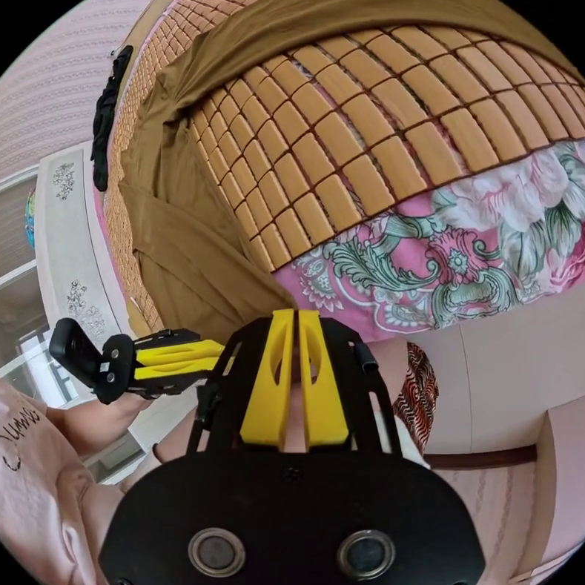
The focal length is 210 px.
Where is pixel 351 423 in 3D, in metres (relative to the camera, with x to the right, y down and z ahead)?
(0.019, 0.042, 0.057)

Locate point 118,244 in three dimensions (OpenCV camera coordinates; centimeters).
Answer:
(-92.6, -27.7, 87.0)

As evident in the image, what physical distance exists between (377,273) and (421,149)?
107 mm

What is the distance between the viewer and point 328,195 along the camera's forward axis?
169mm

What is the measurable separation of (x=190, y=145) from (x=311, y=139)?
0.776ft

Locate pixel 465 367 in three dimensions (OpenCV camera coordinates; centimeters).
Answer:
(70.9, 28.9, 63.3)

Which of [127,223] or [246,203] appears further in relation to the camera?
[127,223]

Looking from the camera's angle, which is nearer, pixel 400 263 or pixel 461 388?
pixel 400 263

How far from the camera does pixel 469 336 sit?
23.72 inches

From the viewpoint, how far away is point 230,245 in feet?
0.836

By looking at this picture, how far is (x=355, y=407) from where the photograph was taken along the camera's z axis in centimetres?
6.2

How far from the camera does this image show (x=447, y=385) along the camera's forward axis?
27.46 inches

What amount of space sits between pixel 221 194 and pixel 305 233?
0.461ft

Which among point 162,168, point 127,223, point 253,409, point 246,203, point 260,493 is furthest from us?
point 127,223

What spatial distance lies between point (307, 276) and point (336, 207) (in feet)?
0.253

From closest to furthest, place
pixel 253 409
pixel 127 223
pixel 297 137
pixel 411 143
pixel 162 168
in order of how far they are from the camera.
pixel 253 409 < pixel 411 143 < pixel 297 137 < pixel 162 168 < pixel 127 223

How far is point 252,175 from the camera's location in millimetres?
215

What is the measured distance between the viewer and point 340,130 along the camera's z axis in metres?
0.140

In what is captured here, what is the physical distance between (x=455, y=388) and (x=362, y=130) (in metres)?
1.013

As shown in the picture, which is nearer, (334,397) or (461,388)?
(334,397)

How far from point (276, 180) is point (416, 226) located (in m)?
0.139

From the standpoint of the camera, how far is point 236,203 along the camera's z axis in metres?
0.245

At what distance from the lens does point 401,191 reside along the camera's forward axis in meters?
0.133
